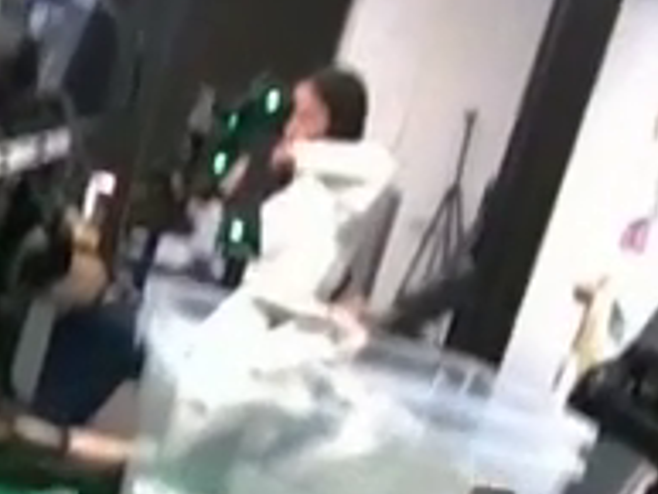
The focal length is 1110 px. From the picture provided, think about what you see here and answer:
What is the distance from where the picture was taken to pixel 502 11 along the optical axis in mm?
4393

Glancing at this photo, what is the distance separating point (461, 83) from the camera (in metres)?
4.38

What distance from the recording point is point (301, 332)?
706mm

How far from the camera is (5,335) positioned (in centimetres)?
70.7

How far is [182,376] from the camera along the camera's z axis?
24.52 inches

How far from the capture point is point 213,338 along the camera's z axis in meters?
0.66

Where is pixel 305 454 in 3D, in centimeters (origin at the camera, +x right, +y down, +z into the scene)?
(-1.5, 11.9, 63.1)

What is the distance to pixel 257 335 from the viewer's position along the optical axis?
68.3cm

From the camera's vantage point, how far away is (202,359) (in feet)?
2.06

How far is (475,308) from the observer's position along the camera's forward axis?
0.87m
